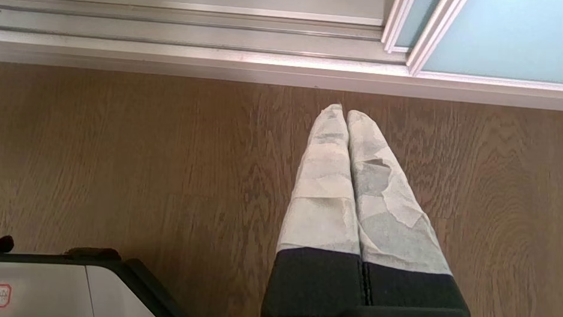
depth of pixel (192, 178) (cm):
69.5
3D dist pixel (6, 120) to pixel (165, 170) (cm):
31.4
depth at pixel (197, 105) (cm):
72.0
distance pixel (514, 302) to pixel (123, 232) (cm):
66.8
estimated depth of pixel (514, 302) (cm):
62.6
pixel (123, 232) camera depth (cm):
68.3
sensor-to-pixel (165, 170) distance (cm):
70.0
